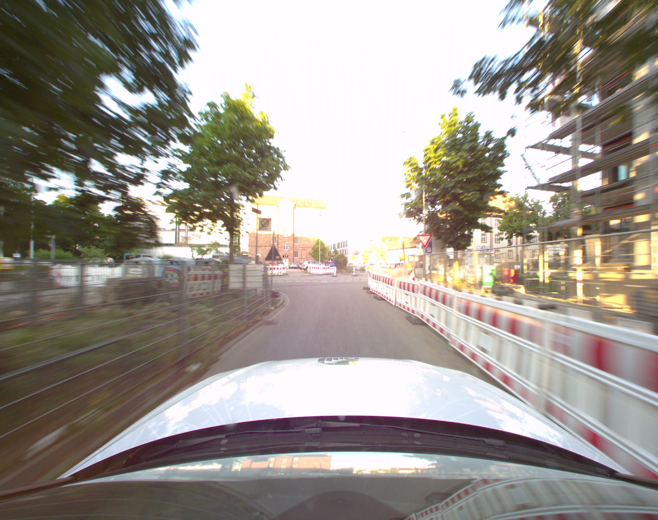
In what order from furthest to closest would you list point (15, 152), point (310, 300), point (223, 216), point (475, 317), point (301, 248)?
point (301, 248)
point (310, 300)
point (223, 216)
point (475, 317)
point (15, 152)

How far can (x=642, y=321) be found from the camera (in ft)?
14.9

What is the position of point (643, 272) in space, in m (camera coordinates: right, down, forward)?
(10.93, 0.44, 8.56)

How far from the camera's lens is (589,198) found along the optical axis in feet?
34.8

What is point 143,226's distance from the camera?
5.03 m

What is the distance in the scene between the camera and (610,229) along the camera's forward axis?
12.5m

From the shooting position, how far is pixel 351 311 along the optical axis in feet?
28.0

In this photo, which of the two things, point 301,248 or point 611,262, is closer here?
point 611,262

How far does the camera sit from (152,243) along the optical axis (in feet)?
16.5

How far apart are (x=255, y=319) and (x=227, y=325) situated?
149cm

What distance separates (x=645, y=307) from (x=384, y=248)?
2730 inches

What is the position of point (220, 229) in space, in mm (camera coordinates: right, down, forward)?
(-4573, -1263, 10836)

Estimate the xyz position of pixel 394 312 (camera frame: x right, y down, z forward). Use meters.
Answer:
(2.20, 1.72, 8.40)

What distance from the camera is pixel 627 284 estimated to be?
9.10 meters

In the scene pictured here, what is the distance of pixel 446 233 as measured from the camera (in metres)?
15.8

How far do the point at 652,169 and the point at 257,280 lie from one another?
14.1 metres

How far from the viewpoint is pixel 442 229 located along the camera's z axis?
1402 centimetres

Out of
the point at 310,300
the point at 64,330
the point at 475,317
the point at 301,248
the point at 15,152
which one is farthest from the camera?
the point at 301,248

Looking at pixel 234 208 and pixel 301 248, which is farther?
pixel 301 248

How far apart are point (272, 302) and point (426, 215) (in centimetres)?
978

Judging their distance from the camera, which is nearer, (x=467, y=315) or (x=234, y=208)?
(x=467, y=315)

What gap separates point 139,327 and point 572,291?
16.4 metres

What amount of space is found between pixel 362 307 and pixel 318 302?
2.00 m
